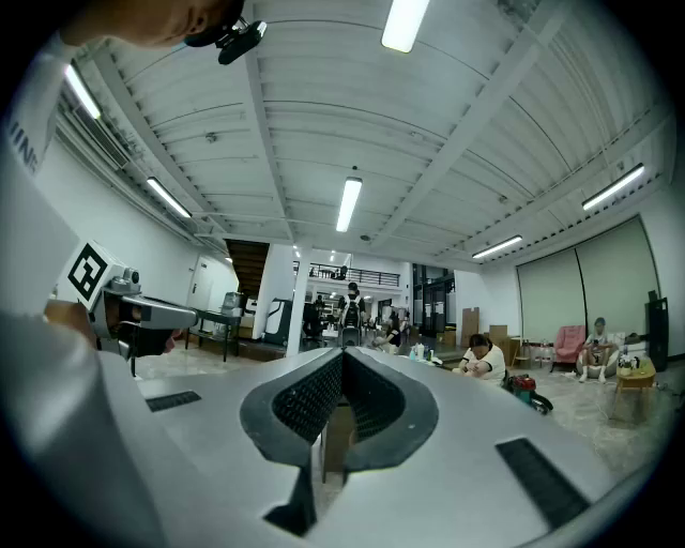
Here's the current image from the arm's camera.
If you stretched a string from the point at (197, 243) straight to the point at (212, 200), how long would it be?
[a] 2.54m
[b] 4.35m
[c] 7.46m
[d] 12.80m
a
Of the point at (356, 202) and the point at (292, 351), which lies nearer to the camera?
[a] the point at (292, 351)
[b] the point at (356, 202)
b
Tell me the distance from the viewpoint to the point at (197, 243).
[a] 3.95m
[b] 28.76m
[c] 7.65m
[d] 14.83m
a
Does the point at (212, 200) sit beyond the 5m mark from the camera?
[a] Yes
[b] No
b
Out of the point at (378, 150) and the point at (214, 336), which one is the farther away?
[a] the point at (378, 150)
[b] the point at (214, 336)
b
